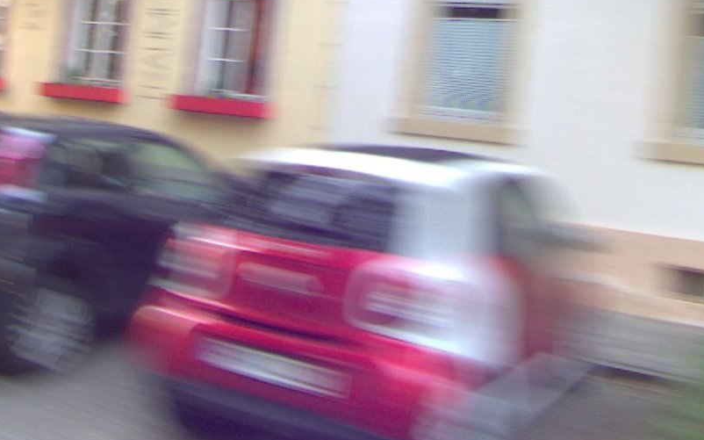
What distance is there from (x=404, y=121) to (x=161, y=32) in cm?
382

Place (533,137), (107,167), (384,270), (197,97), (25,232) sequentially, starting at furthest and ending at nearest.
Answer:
1. (197,97)
2. (533,137)
3. (107,167)
4. (25,232)
5. (384,270)

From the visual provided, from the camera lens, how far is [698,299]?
28.7ft

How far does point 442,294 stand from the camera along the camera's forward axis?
3.87 meters

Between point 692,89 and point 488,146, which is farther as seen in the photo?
point 488,146

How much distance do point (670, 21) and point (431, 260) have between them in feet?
19.4

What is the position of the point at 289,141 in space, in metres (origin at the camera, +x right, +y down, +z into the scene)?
(-0.78, -0.94, 10.72)

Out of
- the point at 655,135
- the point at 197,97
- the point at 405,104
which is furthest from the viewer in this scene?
the point at 197,97

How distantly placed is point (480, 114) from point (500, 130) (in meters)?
0.44

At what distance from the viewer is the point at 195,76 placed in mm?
11378

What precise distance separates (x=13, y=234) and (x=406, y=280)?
234 cm

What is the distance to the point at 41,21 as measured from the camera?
498 inches

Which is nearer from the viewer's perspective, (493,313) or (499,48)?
(493,313)

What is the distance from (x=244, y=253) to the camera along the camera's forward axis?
4.08 metres

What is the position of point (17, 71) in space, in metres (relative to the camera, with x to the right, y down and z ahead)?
(-5.05, -2.16, 12.84)

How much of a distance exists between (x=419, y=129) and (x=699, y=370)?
4.19 metres

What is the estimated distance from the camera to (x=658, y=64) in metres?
8.76

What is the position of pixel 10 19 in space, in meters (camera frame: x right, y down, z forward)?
(-5.17, -2.92, 12.88)

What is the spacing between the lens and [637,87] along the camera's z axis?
8.86 meters

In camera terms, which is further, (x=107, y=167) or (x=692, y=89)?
(x=692, y=89)

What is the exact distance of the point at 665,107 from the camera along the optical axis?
8718 mm

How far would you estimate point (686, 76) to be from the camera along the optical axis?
879 centimetres

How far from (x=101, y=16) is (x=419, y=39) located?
5599 mm
